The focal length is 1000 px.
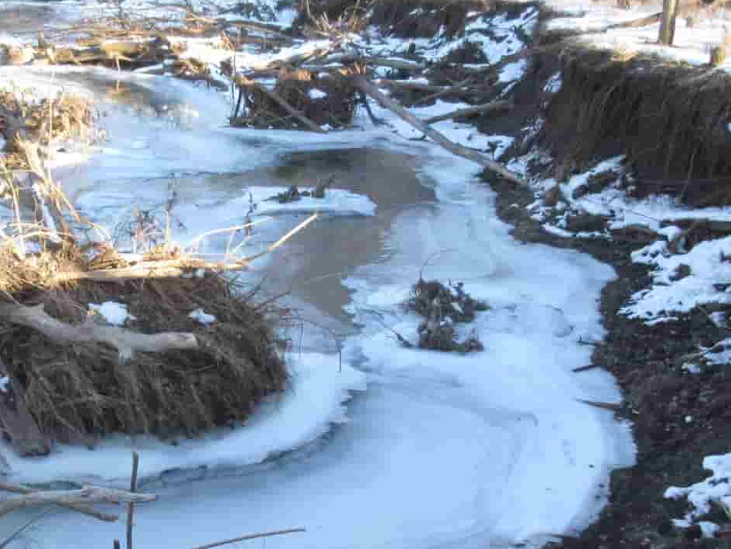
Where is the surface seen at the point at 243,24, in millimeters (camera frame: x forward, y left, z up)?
(26257, 3234, 6533)

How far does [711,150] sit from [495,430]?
473cm

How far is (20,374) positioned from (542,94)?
10137mm

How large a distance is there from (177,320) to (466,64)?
1324 cm

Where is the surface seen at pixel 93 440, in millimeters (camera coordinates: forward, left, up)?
(6410, 1802, -1107)

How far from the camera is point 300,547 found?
5.57 m

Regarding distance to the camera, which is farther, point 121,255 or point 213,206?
point 213,206

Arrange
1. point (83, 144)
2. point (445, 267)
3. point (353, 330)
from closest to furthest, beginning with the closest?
point (353, 330), point (445, 267), point (83, 144)

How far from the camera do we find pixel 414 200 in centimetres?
1324

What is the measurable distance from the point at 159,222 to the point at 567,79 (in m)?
6.12

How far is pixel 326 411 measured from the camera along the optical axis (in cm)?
720

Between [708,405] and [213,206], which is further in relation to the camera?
[213,206]

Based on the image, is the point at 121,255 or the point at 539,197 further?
the point at 539,197

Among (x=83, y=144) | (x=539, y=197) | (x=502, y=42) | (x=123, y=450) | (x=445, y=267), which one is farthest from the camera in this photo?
(x=502, y=42)

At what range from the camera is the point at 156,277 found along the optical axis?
7.00 m

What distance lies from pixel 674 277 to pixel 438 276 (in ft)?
7.12

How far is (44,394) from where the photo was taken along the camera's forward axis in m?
6.34

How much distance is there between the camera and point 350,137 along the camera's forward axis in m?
17.2

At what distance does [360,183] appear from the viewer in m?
14.1

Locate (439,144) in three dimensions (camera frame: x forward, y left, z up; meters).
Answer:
(15.52, -1.08, 1.95)

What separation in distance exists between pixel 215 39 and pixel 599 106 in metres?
13.3

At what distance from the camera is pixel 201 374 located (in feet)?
22.0

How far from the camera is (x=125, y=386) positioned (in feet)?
21.1
